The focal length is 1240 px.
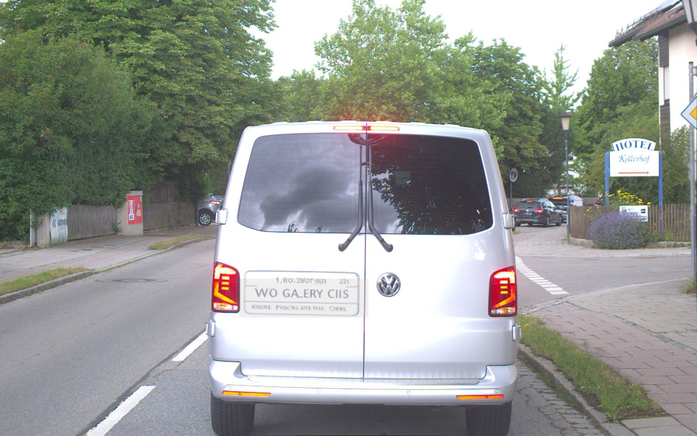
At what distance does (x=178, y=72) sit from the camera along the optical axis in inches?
1783

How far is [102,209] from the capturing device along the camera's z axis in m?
39.1

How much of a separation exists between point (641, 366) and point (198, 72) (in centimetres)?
3589

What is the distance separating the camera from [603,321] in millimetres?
14200

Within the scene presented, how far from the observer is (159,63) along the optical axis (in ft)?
144

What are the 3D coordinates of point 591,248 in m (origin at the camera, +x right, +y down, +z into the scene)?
(6.54, 0.93, 33.08)

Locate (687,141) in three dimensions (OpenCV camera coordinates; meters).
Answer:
(11.22, -2.36, 40.95)

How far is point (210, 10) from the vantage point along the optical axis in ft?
150

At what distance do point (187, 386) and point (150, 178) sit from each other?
34.7 metres

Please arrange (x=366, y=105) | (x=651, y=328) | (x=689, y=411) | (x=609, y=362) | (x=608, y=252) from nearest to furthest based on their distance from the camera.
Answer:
(x=689, y=411) → (x=609, y=362) → (x=651, y=328) → (x=608, y=252) → (x=366, y=105)

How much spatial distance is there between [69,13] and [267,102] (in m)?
8.08

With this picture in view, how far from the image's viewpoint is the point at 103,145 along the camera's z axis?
38.2 metres

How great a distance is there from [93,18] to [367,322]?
39865 mm

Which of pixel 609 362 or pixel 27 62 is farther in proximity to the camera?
pixel 27 62

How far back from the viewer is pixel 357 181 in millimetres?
6958

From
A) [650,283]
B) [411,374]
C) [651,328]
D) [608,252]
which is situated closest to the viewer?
[411,374]

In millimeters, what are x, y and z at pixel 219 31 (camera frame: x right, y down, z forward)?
(-4804, -6855, 47031)

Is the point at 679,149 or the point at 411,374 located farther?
the point at 679,149

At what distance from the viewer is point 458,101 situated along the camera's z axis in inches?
3042

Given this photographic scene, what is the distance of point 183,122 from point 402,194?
38610 millimetres

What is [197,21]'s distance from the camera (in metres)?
48.4

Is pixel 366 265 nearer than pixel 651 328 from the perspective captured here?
Yes

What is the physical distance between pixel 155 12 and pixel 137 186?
22.4 ft
